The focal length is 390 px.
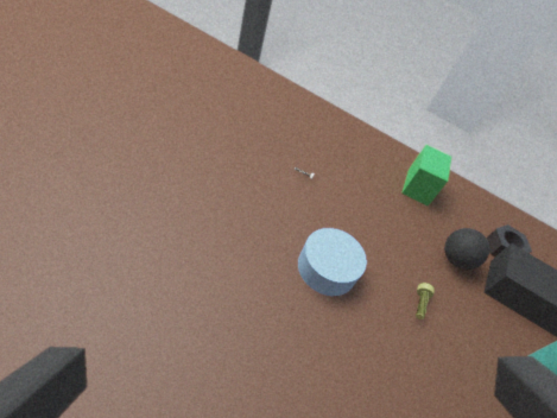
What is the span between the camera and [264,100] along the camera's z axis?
512 millimetres

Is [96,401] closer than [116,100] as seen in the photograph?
Yes

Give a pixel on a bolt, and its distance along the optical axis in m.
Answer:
(423, 299), 0.352 m

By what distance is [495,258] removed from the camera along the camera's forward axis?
0.413 meters

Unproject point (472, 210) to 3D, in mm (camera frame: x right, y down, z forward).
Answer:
(237, 2, 471)

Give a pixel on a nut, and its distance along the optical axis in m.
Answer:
(511, 236), 0.436 m

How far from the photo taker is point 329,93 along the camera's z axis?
7.678ft

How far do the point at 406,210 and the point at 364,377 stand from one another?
0.675 feet

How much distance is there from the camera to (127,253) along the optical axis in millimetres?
327

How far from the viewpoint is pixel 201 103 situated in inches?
18.74

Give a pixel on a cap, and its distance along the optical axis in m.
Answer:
[331, 261], 0.339 m

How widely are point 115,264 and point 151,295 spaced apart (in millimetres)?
40

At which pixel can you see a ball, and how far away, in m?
(467,248), 0.374 m

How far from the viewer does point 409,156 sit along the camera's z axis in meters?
0.512

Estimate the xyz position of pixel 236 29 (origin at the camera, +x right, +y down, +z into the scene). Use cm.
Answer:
(-26.0, -114.5, 255.9)

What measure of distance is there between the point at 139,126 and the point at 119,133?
0.91 inches

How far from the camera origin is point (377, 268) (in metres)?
0.377

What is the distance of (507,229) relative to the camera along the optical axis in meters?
0.431

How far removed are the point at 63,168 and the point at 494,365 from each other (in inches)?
16.76
